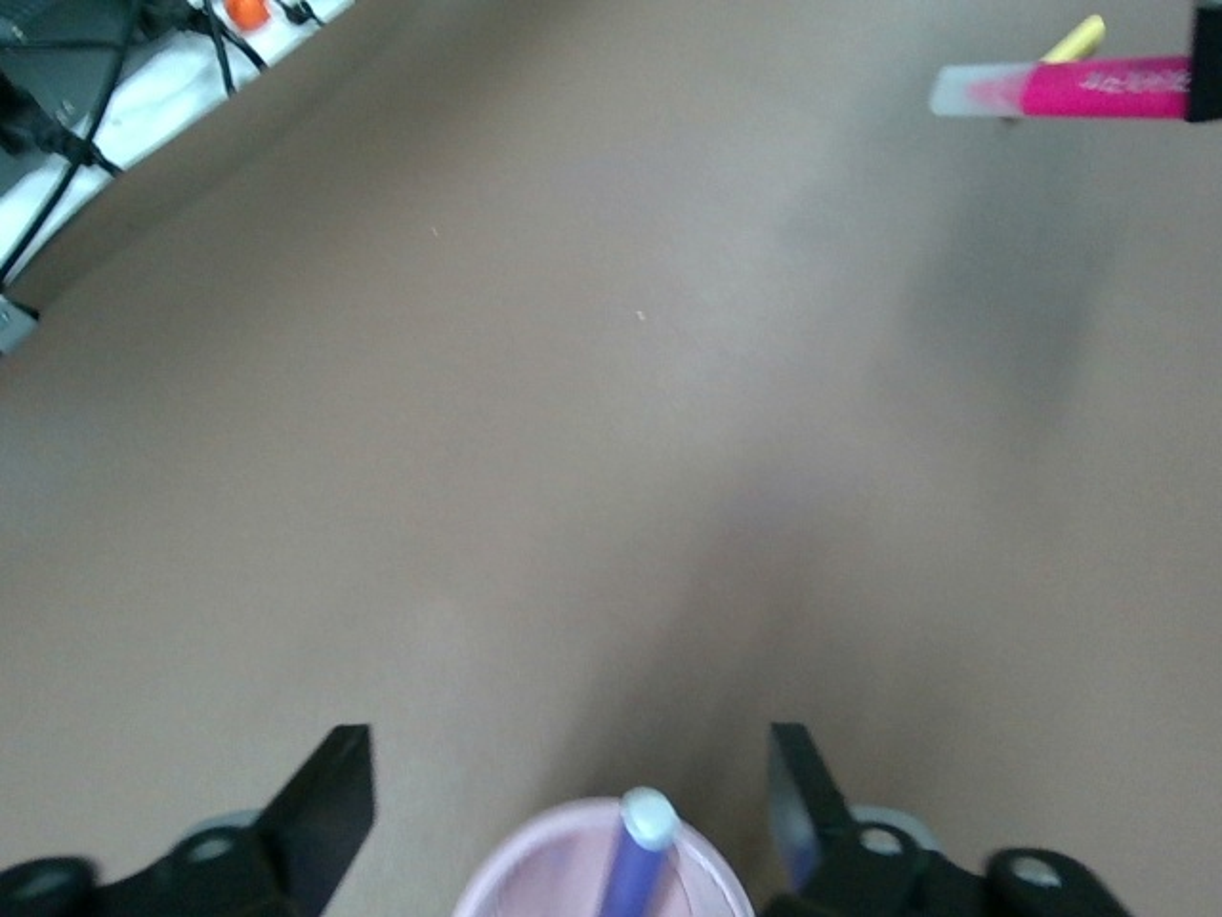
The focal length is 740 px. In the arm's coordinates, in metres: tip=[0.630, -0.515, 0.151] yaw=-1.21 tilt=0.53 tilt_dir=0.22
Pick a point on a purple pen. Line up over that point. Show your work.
Purple pen: pixel (636, 864)
Spot straight below the gripper: (566, 774)
Error right in the image ≈ 0.018 m
Error up in the image ≈ -0.027 m
Image right, in the arm's axes = (cos(yaw), sin(yaw)) = (cos(-1.21), sin(-1.21)) = (0.353, -0.936)
Image up, in the arm's axes = (-sin(yaw), cos(yaw)) = (0.936, 0.353)
Move = error right × image right + error up × image up = 0.018 × (0.353, -0.936) + (-0.027) × (0.936, 0.353) = (-0.019, -0.026) m
Target = tip + move = (0.630, -0.515) + (-0.019, -0.026) = (0.611, -0.541) m
Distance to move = √((-0.019)² + (-0.026)²) = 0.032 m
Lined up before the move (within 0.02 m)? 0.032 ≥ 0.02, so no
